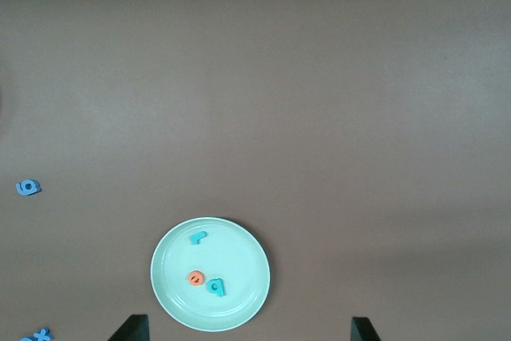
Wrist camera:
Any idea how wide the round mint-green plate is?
~19.7 cm
